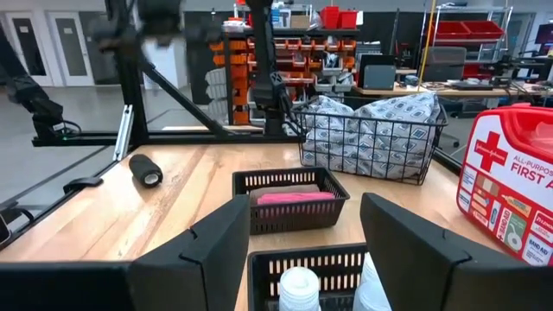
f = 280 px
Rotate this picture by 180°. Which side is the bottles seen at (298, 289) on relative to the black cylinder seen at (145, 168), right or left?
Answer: left
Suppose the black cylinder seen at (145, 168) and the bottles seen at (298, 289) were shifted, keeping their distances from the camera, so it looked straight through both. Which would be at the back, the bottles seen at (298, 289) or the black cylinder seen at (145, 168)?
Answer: the black cylinder
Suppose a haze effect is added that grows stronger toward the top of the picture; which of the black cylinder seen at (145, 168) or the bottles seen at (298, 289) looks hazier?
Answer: the black cylinder
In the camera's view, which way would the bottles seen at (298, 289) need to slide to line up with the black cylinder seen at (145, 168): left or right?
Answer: left
